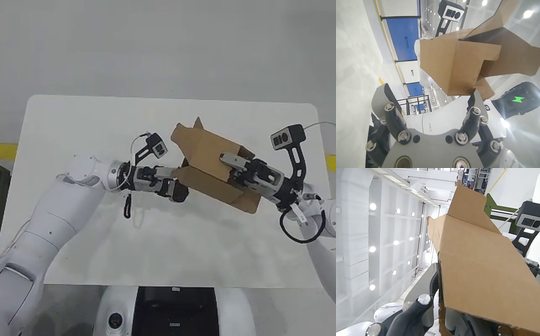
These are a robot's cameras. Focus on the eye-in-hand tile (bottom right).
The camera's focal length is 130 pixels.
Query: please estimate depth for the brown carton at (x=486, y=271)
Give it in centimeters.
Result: About 8.8 centimeters
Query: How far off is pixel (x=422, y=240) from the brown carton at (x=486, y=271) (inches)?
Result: About 279.0 inches
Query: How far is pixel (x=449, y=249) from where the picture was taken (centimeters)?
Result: About 9.5 centimeters
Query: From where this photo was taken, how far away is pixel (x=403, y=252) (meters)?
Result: About 6.164 meters
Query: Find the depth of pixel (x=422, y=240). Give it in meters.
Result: About 7.097 meters
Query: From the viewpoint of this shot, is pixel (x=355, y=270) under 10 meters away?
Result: Yes
